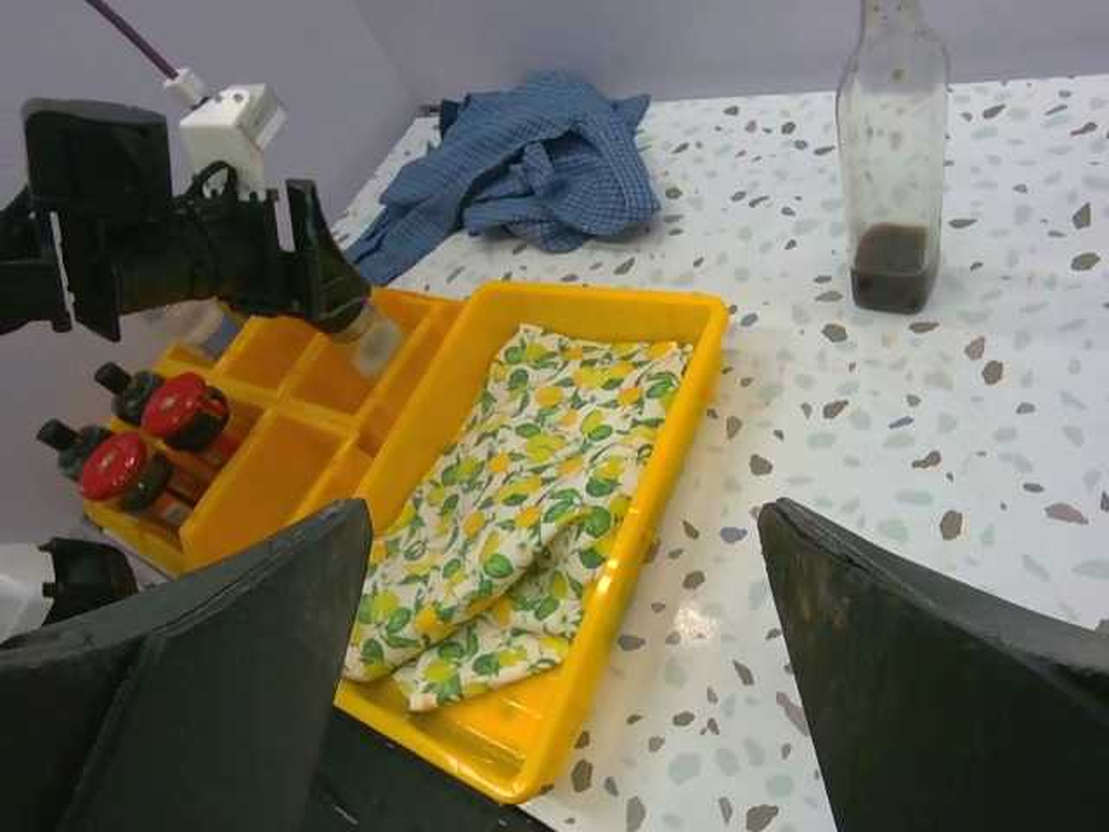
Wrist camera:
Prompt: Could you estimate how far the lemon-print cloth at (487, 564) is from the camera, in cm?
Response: 47.3 cm

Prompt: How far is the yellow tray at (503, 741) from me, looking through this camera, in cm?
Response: 45.9 cm

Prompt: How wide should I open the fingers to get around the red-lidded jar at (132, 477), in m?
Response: 0.058 m

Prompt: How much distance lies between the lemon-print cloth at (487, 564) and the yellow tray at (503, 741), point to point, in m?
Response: 0.119 m

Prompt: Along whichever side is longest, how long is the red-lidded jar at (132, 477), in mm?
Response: 93 mm

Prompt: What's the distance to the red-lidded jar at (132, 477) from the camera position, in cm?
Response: 56.9 cm

